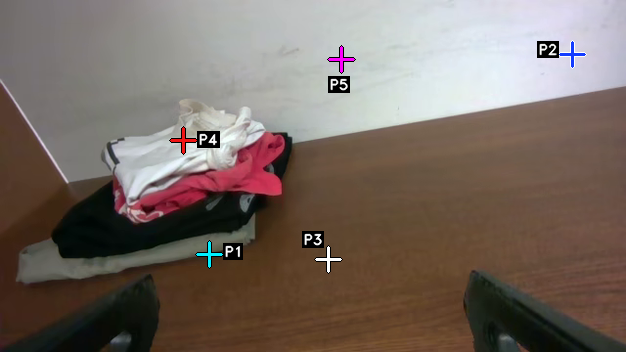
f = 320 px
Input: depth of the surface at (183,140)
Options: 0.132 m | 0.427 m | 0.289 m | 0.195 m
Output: 0.427 m
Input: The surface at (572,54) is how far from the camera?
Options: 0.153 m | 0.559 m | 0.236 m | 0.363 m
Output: 0.559 m
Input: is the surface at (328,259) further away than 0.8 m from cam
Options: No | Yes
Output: No
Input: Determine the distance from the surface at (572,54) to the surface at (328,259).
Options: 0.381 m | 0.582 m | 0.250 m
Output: 0.582 m
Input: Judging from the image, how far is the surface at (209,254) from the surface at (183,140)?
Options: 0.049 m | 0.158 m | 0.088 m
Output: 0.158 m
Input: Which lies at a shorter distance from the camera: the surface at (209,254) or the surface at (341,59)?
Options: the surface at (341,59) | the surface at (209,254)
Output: the surface at (209,254)
